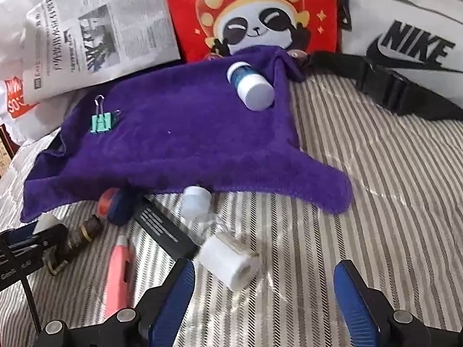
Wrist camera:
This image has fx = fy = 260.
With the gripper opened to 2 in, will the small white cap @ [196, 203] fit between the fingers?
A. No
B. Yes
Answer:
B
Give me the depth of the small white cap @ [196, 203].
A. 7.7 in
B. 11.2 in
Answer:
A
